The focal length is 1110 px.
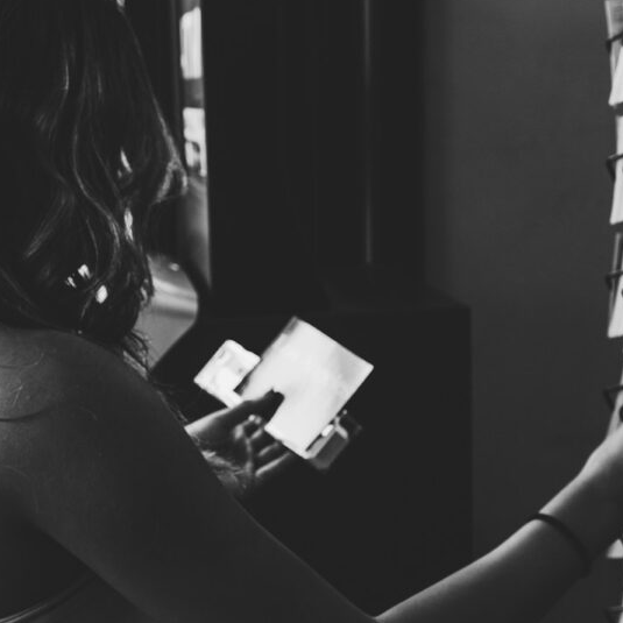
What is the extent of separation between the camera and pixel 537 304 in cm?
173

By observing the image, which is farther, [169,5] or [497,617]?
[169,5]

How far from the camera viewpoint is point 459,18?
186cm

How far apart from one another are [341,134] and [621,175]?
989 mm

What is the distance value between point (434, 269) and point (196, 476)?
1320mm

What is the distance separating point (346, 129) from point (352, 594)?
0.86 m

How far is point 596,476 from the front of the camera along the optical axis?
2.98 ft

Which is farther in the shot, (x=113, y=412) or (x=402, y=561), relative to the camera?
(x=402, y=561)

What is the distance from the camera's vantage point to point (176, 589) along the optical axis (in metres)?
0.74

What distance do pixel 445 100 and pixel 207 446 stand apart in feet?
3.09

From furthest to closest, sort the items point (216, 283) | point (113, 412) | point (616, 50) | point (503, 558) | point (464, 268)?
1. point (464, 268)
2. point (216, 283)
3. point (616, 50)
4. point (503, 558)
5. point (113, 412)

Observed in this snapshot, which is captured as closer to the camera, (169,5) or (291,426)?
(291,426)

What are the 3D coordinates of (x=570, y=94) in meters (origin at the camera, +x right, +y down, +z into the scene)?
(0.37, -0.31, 1.61)

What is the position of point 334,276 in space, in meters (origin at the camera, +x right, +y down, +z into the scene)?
(0.04, -0.06, 1.96)

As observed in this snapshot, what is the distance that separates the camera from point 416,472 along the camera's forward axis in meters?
1.67

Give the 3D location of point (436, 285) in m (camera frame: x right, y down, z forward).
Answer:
(0.23, -0.05, 2.03)

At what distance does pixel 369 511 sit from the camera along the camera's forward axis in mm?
1664

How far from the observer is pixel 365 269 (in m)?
2.04

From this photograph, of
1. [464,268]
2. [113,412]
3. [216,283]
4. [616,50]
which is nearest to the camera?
[113,412]

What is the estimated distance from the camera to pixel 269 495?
5.32 ft

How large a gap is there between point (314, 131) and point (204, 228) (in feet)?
1.64

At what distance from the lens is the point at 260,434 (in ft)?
4.04

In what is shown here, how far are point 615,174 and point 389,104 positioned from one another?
3.00 ft
